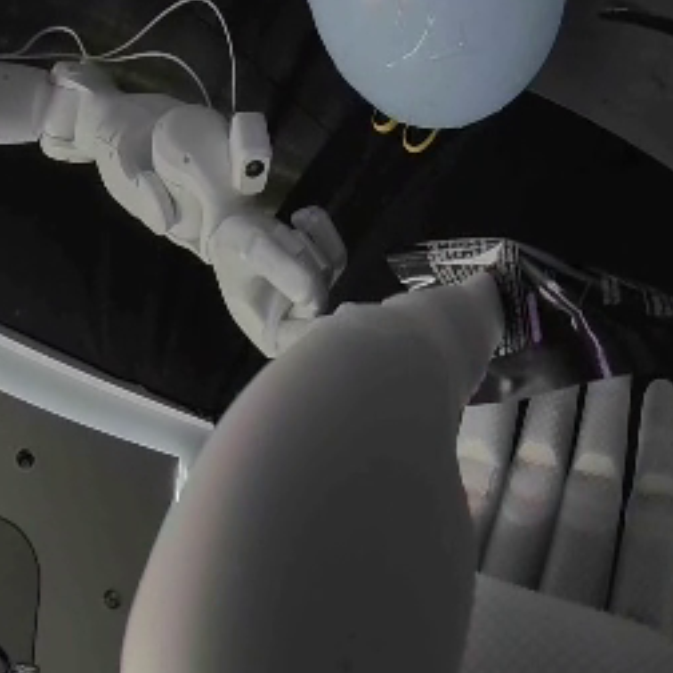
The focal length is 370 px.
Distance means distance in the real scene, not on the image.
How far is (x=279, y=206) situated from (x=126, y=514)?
1143 mm

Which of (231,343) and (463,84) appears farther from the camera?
(231,343)

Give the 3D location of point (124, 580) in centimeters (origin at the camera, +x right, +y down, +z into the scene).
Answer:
(-84.5, 70.6, 114.6)

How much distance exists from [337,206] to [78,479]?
4.326 ft

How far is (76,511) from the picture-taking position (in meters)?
1.160

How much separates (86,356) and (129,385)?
0.236m

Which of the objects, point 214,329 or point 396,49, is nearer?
point 396,49

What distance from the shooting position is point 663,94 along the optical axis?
183mm

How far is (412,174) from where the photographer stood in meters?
1.007

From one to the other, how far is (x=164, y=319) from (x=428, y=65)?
1.514 m

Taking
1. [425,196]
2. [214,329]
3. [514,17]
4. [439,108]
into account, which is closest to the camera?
[514,17]

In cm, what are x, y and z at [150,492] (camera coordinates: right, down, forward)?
(-82.1, 51.1, 141.9)

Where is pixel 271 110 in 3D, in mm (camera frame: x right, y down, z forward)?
(-225, -587, 1112)

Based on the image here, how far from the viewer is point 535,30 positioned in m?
0.167

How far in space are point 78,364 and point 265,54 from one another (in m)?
1.332

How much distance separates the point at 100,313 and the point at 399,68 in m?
1.598

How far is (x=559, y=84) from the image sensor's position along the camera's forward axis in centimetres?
32.6

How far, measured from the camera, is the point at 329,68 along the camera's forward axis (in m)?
1.053

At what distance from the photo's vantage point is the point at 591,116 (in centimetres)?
30.7

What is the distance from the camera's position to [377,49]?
0.658ft

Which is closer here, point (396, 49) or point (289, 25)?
point (396, 49)

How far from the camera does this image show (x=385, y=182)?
1.107m

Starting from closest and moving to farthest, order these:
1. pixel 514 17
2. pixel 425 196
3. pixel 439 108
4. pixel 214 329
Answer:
1. pixel 514 17
2. pixel 439 108
3. pixel 425 196
4. pixel 214 329
